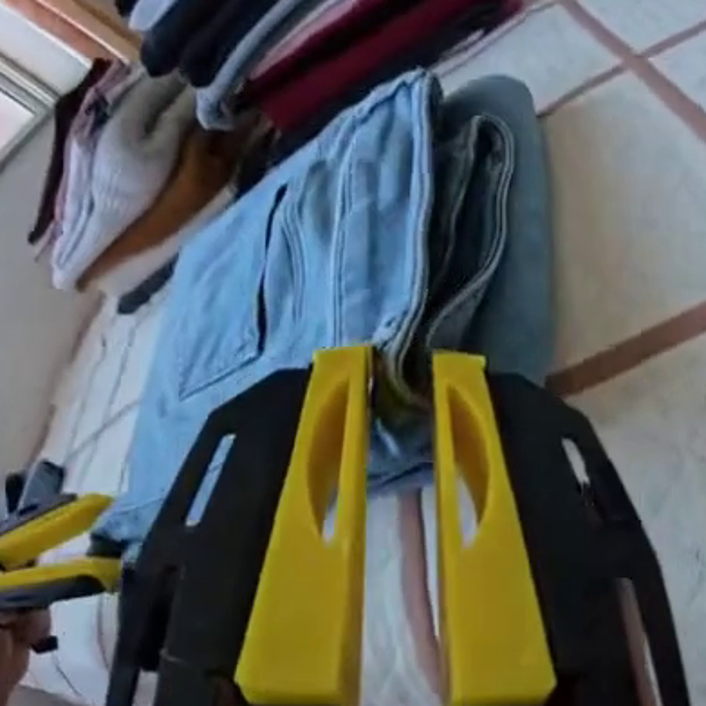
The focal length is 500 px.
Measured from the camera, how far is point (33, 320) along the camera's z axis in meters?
1.447

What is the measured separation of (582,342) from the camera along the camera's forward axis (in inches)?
8.11

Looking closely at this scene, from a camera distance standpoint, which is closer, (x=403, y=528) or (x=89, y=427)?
(x=403, y=528)

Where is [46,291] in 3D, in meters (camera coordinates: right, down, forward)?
(-0.993, -0.220, 1.499)

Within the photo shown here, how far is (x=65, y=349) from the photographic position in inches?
58.09

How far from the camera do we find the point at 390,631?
0.704 ft

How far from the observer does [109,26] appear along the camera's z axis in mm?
1765

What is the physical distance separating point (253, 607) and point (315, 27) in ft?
1.934

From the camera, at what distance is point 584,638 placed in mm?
57

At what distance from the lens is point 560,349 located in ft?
0.696

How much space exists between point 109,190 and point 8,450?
962 millimetres

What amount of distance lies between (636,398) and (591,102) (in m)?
0.219

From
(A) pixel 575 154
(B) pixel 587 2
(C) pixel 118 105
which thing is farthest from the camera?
(C) pixel 118 105

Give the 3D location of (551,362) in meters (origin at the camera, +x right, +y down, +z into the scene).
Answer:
(0.087, 0.003, 0.212)

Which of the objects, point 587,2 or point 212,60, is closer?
point 587,2

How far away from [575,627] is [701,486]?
124 mm

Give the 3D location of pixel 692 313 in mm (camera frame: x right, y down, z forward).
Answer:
(133, -19, 173)

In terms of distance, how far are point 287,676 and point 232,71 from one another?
0.623 meters

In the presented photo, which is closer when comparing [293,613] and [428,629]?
[293,613]

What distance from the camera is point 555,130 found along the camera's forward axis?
0.980ft

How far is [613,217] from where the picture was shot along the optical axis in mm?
227

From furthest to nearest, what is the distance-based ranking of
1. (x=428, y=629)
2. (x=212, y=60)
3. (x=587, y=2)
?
(x=212, y=60) → (x=587, y=2) → (x=428, y=629)

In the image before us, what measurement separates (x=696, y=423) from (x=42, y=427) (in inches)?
58.92
